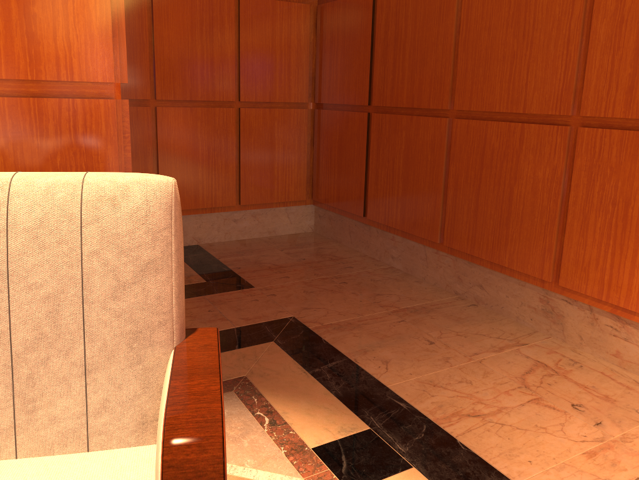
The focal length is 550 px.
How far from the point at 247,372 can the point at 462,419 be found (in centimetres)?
89

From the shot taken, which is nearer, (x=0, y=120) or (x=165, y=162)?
(x=0, y=120)

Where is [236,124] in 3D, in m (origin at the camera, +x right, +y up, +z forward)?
(-0.63, 0.71, 4.24)

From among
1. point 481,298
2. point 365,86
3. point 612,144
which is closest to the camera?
point 612,144

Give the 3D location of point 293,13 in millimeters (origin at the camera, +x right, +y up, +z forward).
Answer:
(-200, 1573, 4262)

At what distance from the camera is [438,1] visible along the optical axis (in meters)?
3.19

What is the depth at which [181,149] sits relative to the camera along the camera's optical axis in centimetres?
404

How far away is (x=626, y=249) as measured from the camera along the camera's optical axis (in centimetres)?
235

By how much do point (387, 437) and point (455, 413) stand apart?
32 cm

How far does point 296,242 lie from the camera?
14.6ft

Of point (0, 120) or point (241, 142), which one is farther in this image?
point (241, 142)

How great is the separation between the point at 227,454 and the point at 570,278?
5.73 feet

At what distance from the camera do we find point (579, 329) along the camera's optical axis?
2.64 metres

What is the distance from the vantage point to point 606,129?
2386mm

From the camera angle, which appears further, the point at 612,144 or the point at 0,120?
the point at 612,144

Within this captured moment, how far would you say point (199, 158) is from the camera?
13.5 feet

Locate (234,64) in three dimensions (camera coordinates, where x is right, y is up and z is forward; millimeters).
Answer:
(-628, 1141, 4108)

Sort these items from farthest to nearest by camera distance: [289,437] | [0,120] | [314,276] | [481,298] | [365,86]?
[365,86]
[314,276]
[481,298]
[289,437]
[0,120]

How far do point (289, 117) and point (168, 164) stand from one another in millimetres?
1029

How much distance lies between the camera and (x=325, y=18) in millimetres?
4259

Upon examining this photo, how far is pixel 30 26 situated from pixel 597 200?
7.47 feet

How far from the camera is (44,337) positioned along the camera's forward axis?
1180 mm

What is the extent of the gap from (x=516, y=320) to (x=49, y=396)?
7.94 feet
